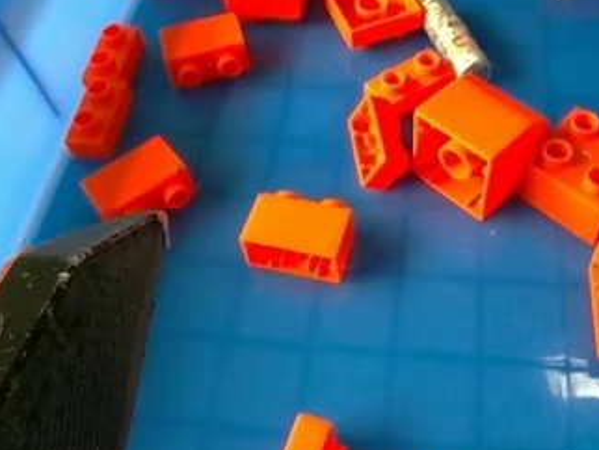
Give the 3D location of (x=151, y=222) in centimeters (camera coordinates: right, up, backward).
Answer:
(-1.9, 0.0, -9.6)

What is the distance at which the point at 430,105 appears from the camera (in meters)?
0.218

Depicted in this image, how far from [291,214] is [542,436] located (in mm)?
93

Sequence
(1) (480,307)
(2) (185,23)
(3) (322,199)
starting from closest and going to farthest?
(1) (480,307), (3) (322,199), (2) (185,23)

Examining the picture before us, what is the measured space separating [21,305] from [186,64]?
8.13 inches

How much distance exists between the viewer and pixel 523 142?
8.35 inches

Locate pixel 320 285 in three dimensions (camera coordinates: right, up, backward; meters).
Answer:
(0.007, -0.018, -0.222)

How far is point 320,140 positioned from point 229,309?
6.8 cm

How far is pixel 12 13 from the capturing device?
0.235 m

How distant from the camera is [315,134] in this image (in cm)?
25.3

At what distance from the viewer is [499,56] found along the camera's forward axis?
26.3cm

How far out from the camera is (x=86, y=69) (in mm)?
273

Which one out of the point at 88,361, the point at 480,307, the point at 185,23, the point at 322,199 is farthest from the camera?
the point at 185,23

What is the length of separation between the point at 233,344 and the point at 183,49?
0.112 metres

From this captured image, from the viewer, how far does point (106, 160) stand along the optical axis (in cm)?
25.7

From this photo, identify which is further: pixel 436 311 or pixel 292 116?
pixel 292 116

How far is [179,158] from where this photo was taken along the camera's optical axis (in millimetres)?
235

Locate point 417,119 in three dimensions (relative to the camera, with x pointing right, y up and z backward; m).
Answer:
(0.036, 0.032, -0.218)

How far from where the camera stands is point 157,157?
237 mm

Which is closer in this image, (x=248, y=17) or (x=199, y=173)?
(x=199, y=173)

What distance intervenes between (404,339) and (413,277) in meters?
0.020

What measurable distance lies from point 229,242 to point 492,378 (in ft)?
0.294

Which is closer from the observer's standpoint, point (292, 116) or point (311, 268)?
point (311, 268)
